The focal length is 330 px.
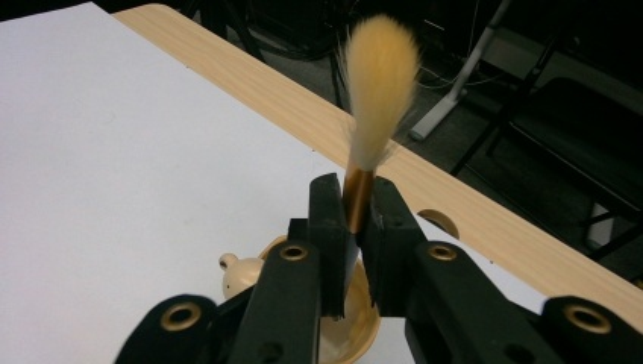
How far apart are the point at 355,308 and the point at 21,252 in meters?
0.24

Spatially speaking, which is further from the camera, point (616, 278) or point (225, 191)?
point (616, 278)

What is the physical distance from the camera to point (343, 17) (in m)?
1.72

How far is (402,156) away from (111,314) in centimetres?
32.0

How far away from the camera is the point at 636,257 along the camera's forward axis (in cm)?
118.2

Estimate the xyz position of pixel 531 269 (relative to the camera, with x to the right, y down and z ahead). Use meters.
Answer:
(0.209, 0.087, 0.325)

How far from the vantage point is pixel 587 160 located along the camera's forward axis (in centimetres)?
78.9

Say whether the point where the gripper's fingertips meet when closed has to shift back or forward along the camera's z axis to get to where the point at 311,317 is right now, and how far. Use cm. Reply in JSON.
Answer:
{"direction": "back", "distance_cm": 6.1}

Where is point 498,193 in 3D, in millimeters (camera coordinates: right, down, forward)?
(696, 47, 1289)

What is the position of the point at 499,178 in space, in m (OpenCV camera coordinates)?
(0.732, -0.013, 1.344)

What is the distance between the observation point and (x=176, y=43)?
47.0 centimetres

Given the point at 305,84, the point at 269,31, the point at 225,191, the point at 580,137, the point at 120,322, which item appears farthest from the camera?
the point at 269,31

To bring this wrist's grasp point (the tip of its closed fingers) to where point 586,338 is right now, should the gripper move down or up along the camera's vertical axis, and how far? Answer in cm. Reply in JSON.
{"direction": "down", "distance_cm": 1.7}

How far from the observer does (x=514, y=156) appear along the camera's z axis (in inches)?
56.89

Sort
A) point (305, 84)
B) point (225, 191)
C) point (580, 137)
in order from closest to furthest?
1. point (225, 191)
2. point (580, 137)
3. point (305, 84)

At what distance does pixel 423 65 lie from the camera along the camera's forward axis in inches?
70.52

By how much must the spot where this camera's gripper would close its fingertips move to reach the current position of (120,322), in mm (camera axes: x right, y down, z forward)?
(-144, 89, 109)

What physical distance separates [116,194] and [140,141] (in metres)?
0.07

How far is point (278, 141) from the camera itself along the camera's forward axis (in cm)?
35.2

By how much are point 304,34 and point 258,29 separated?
27.9 centimetres

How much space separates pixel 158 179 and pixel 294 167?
12.7 cm

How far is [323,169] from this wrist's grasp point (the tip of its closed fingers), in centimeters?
22.6

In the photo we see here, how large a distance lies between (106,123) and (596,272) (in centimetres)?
52.0

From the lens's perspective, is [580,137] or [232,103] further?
[580,137]

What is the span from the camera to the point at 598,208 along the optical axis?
1.29 meters

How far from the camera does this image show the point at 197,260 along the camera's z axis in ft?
0.84

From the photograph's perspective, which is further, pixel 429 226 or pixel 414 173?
pixel 414 173
